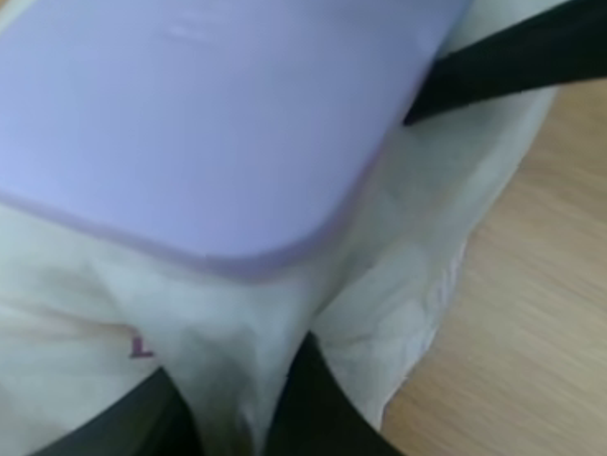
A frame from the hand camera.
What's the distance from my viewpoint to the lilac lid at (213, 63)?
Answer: Approx. 108mm.
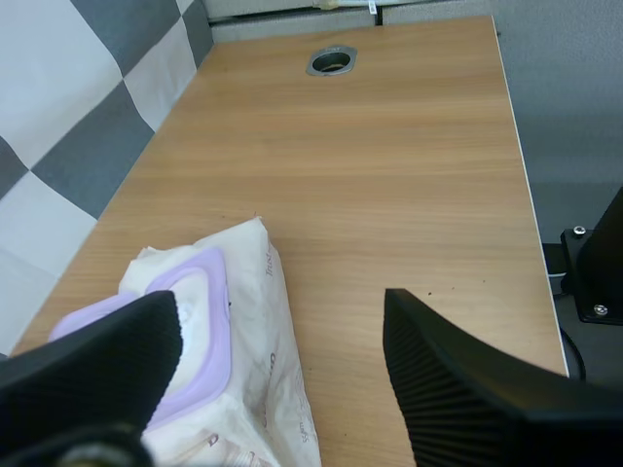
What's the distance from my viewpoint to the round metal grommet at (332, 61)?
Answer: Approx. 558mm.
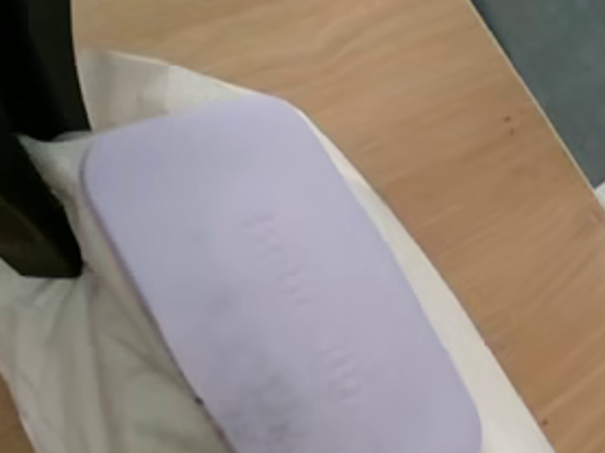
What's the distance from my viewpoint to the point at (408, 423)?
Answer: Approx. 208mm.
